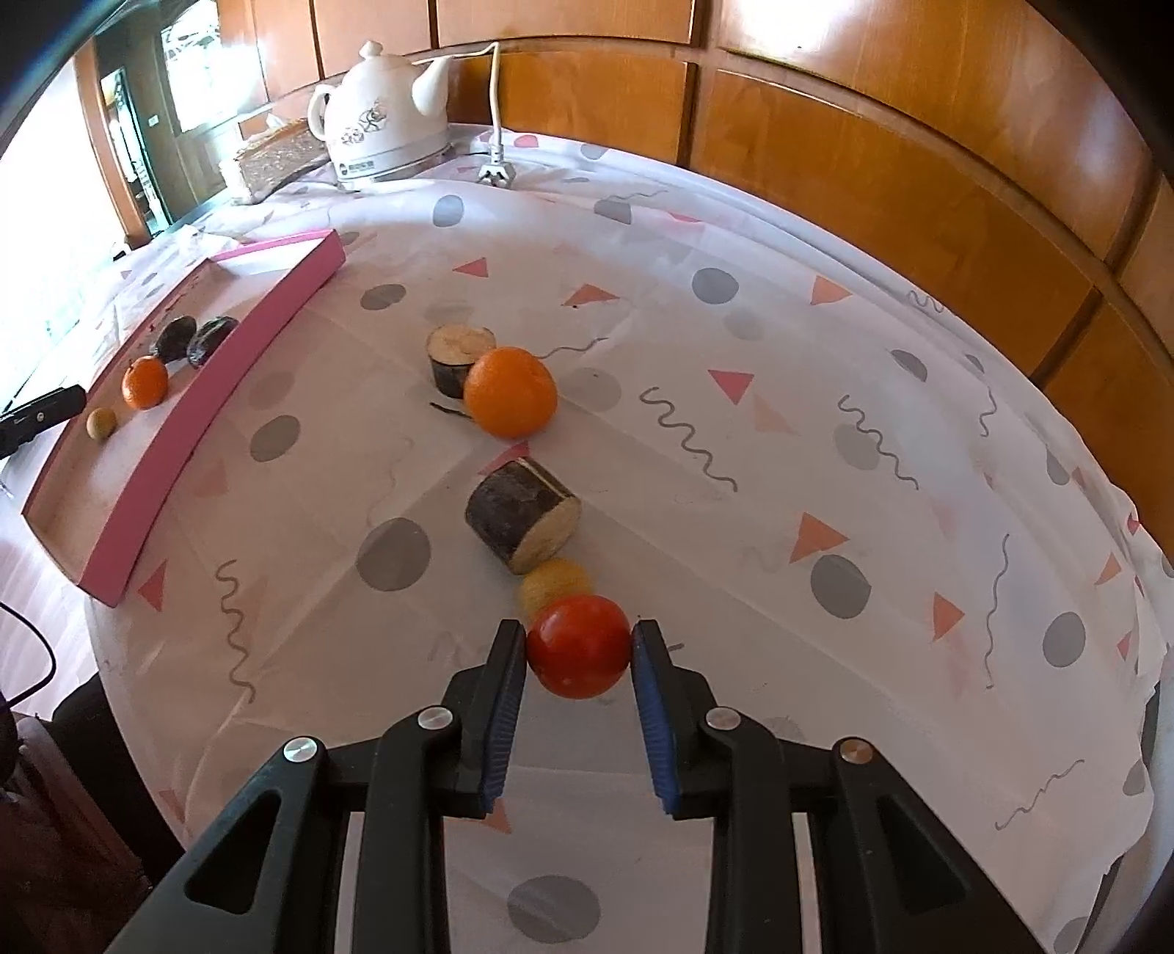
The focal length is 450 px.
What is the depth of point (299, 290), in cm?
23.8
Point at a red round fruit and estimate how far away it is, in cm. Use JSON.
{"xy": [579, 646], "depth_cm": 11.2}
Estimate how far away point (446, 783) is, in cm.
6.5
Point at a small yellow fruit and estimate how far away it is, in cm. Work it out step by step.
Location: (555, 579)
Opposite edges: (520, 604), (584, 569)
Apparent span = sqrt((584 - 520)**2 + (604 - 569)**2) = 73 px
True span ~ 2.4 cm
Distance from the camera = focal length * true span / apparent span = 450 * 2.4 / 73 = 14.8 cm
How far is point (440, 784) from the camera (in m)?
0.064
